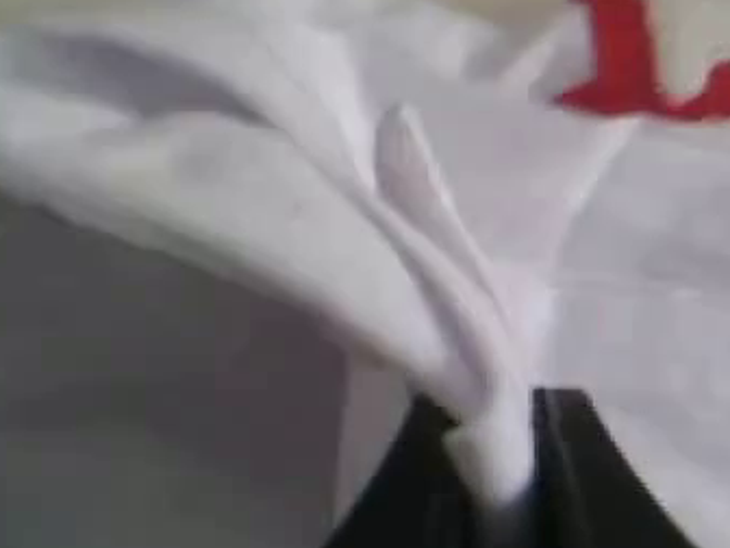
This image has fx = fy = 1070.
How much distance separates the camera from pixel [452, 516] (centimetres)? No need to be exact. Approximately 9 cm.
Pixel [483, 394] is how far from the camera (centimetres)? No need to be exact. 11 cm.
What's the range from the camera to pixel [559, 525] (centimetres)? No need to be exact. 9 cm, roughly.
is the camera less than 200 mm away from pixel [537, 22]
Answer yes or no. no
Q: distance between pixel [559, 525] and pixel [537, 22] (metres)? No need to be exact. They're about 0.18 m apart.
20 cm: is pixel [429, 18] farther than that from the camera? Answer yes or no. yes
